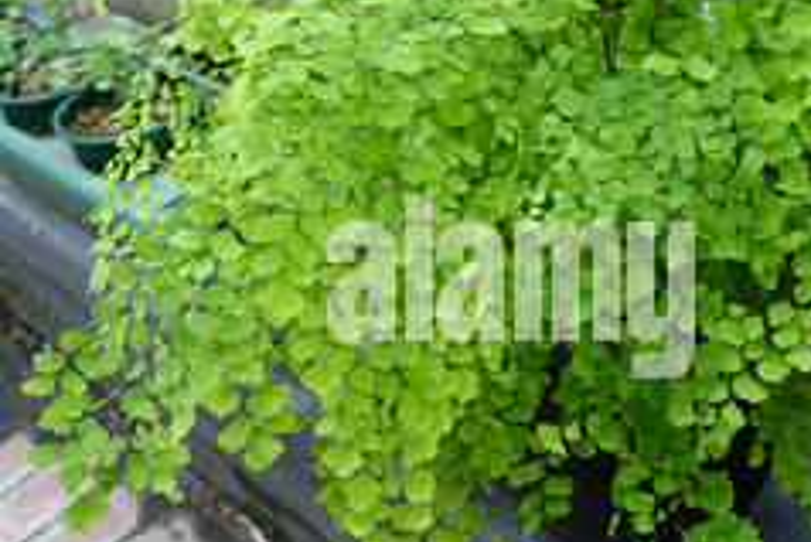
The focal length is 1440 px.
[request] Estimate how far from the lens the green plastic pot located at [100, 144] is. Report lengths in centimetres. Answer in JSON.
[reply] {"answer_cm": 166.1}
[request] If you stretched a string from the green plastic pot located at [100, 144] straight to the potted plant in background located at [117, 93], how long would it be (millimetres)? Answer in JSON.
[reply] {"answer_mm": 121}
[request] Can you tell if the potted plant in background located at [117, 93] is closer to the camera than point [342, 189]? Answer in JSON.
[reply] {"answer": false}
